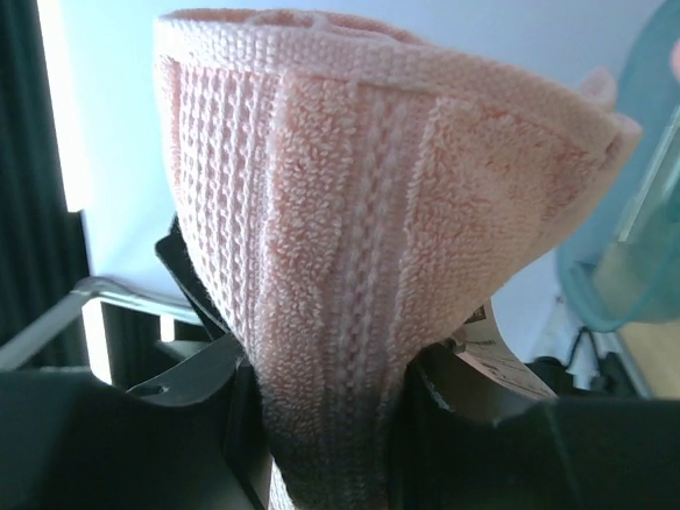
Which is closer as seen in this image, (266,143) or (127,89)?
(266,143)

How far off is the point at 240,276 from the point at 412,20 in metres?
0.647

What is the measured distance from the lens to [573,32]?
60.0cm

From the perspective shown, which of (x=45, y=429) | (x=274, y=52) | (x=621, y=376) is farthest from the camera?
(x=621, y=376)

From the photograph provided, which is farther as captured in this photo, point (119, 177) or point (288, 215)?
point (119, 177)

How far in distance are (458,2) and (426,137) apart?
642mm

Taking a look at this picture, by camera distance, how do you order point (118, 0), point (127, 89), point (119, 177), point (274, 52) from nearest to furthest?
point (274, 52) < point (118, 0) < point (127, 89) < point (119, 177)

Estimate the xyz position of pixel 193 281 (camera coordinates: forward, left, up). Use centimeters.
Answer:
(24.0, 7.7, -1.4)

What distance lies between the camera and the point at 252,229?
0.079 m

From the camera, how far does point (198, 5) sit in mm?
670

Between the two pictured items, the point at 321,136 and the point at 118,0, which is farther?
the point at 118,0

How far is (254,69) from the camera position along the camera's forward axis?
0.237 ft

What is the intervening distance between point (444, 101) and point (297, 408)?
0.055m

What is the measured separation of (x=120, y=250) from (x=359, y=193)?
0.982m

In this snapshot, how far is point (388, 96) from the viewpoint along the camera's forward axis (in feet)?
0.227

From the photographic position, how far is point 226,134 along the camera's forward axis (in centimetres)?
7.7

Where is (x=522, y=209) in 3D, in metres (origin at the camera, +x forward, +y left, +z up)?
(0.085, -0.034, 0.009)

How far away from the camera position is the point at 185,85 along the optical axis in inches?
3.15

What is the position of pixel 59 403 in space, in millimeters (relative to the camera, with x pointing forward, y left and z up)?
(33, 20, -11)

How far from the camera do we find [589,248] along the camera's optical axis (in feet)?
2.215

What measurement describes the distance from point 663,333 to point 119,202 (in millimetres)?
898

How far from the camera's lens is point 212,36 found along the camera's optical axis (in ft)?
0.247
